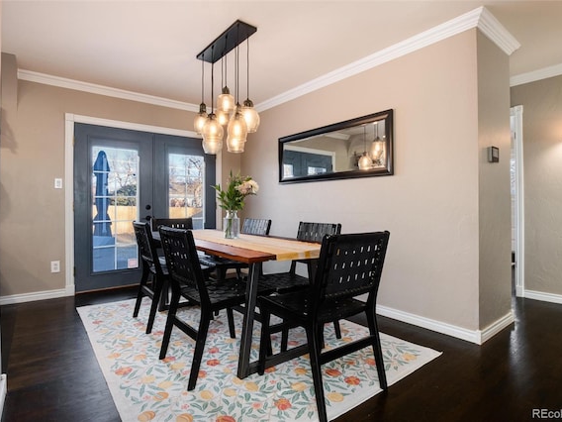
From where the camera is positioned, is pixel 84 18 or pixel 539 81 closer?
pixel 84 18

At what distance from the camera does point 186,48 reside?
295cm

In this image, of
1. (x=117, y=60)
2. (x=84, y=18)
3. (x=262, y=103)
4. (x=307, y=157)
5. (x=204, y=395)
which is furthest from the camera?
(x=262, y=103)

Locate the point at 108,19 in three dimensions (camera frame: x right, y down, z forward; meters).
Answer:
(-1.34, -1.49, 2.49)

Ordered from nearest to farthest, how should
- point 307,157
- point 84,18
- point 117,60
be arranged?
1. point 84,18
2. point 117,60
3. point 307,157

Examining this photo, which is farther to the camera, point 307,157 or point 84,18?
point 307,157

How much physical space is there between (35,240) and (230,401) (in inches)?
122

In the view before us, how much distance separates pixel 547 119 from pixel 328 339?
3.33 metres

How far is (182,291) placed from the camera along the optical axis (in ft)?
6.89

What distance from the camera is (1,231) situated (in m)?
3.30

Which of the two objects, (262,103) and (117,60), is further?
(262,103)

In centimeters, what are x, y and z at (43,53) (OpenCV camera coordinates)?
(-226, -149, 305)

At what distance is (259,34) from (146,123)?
7.31ft

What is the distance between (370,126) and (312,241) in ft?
4.43

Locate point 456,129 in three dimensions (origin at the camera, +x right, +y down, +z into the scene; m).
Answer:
(1.39, -0.65, 2.55)

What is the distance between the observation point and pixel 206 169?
4.77 meters

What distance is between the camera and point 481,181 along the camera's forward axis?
8.13 feet

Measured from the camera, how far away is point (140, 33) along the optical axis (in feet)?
8.82

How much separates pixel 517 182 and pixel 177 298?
3.84 meters

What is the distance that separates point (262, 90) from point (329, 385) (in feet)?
11.3

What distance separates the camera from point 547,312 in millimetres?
3099

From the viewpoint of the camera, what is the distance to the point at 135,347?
232 cm

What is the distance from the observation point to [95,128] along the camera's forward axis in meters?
3.86
